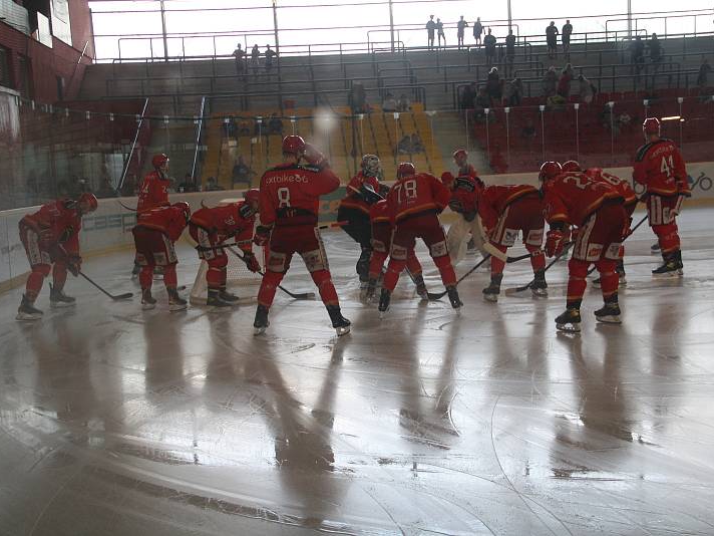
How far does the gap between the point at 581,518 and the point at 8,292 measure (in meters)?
8.80

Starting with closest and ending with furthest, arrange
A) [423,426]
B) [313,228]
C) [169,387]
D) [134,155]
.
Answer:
[423,426]
[169,387]
[313,228]
[134,155]

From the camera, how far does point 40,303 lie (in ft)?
31.1

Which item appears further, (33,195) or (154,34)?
(154,34)

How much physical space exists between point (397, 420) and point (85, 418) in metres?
1.73

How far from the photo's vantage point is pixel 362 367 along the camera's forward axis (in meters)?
5.55

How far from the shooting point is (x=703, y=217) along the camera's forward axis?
16.4 meters

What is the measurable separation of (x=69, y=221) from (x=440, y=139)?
10386 mm

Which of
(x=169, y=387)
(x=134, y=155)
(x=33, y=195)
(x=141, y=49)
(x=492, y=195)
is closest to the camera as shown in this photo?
(x=169, y=387)

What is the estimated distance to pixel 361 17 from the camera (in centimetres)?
2700

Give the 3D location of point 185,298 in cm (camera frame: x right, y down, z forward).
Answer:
(-181, 32, 898)

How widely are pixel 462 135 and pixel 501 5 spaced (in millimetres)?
10825

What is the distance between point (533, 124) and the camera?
18.3m

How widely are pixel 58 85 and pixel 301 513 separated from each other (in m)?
20.6

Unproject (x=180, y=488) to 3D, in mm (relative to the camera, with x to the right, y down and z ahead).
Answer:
(-732, 911, 3526)

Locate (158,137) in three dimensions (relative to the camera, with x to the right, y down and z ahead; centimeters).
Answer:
(-389, -257, 1673)

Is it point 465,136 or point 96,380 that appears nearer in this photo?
point 96,380

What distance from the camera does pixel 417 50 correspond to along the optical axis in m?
26.2

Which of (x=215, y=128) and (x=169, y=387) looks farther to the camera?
(x=215, y=128)

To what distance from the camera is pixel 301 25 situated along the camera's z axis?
2685 centimetres

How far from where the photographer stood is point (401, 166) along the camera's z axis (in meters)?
7.94

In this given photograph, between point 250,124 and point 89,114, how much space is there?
11.5 feet

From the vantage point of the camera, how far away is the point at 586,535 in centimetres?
293
